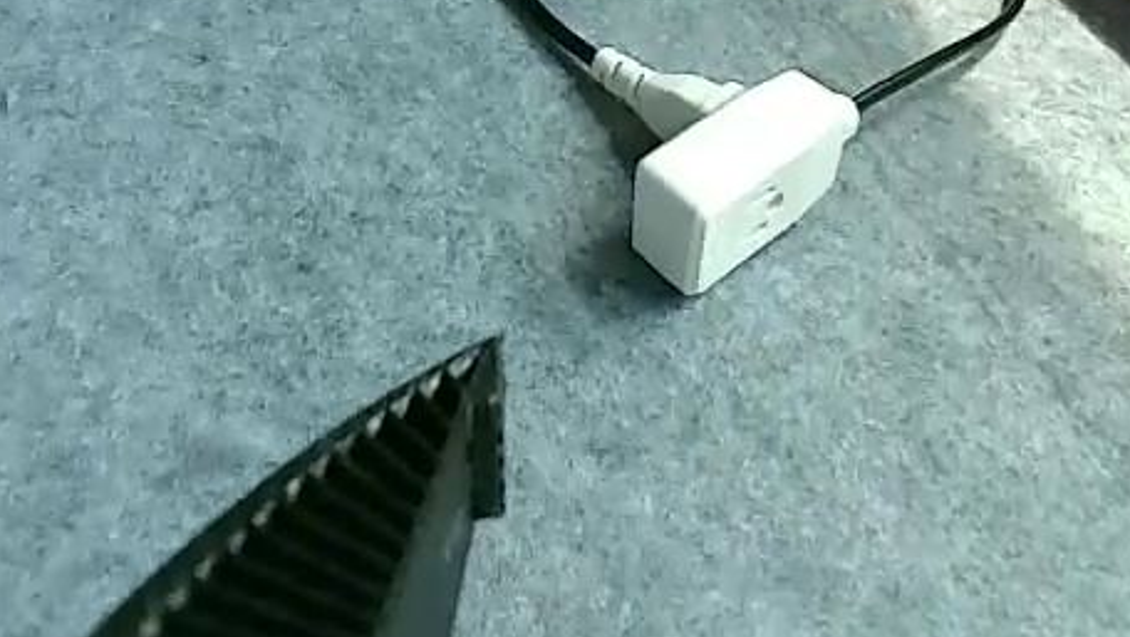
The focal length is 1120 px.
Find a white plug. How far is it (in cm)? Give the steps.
Location: (732, 182)
Opposite edges: (638, 250), (849, 97)
Span in pixels = √((849 − 638)² + (250 − 97)²) = 261 px
True span ≈ 5.7 cm
Depth = focal length × true span ÷ span in pixels = 1120 × 5.7 ÷ 261 = 24.5 cm
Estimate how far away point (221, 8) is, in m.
0.26
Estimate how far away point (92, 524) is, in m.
0.20
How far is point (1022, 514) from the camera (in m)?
0.22
